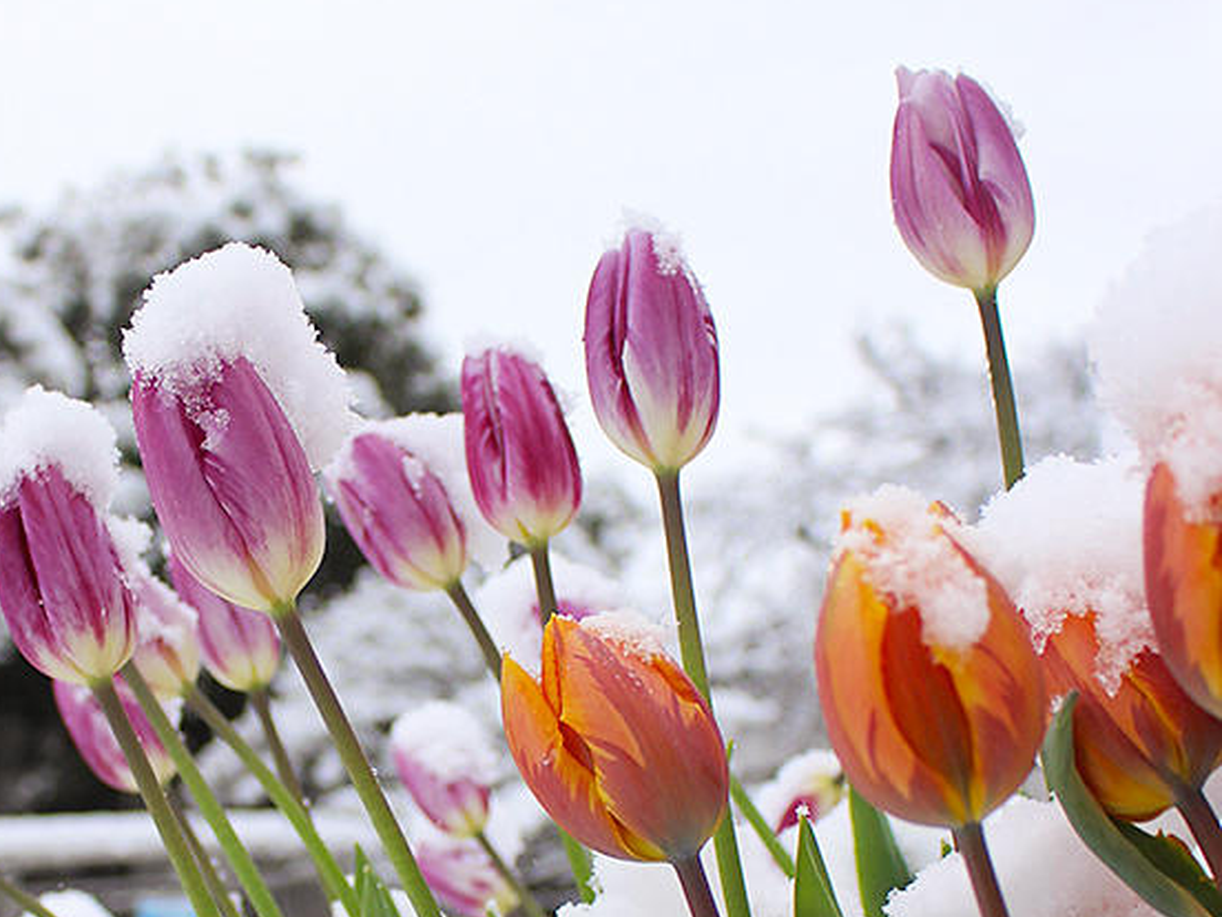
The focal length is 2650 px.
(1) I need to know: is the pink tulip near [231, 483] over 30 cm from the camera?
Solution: yes
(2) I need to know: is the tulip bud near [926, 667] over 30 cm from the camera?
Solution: yes
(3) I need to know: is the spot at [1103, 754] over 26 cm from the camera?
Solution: yes
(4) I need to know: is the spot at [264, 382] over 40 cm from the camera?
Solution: yes
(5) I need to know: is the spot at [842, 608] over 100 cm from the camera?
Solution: no
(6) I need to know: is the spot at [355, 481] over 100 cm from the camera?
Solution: no
